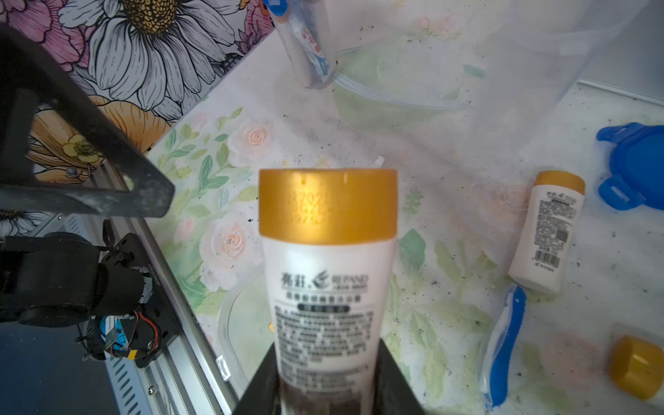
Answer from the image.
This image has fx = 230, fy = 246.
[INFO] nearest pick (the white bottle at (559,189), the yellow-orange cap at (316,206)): The yellow-orange cap.
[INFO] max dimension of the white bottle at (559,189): 11.7 centimetres.
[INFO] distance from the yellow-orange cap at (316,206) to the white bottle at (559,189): 29.3 centimetres.
